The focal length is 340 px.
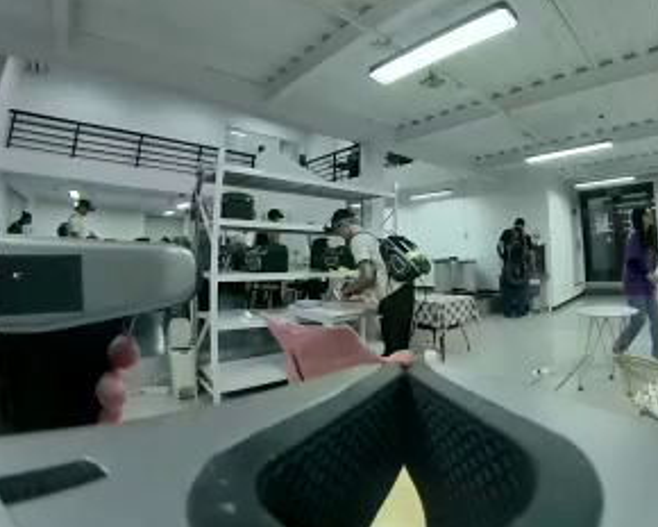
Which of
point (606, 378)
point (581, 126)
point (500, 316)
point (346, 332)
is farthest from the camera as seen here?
point (500, 316)

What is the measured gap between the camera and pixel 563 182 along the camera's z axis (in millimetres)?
5133

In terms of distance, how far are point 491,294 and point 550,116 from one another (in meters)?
3.410

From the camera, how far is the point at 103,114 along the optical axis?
7076 mm

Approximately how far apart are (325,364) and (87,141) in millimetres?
8703

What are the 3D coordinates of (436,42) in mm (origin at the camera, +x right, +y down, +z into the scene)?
(650, -1410, 1825)

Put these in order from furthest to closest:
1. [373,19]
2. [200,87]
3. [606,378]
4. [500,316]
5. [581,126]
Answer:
[500,316], [581,126], [200,87], [606,378], [373,19]

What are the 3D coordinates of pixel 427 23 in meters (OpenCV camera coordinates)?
(0.693, -1.809, 2.127)

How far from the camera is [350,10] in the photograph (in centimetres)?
208.4

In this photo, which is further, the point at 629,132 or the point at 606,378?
the point at 629,132

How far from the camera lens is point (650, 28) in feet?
5.075

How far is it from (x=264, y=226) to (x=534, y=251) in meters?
4.634

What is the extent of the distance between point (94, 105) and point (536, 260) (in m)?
9.908

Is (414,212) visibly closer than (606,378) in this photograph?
No

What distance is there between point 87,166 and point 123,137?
112.2 cm

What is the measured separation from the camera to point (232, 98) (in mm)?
3372

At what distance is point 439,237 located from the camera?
598.7 centimetres

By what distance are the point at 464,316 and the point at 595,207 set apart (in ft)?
12.774

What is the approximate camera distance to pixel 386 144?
438.0 centimetres

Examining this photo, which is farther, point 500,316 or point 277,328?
point 500,316

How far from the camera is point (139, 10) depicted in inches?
85.49

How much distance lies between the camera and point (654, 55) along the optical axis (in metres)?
1.795

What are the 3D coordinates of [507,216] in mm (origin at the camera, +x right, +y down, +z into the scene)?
(3026, -735, 5306)
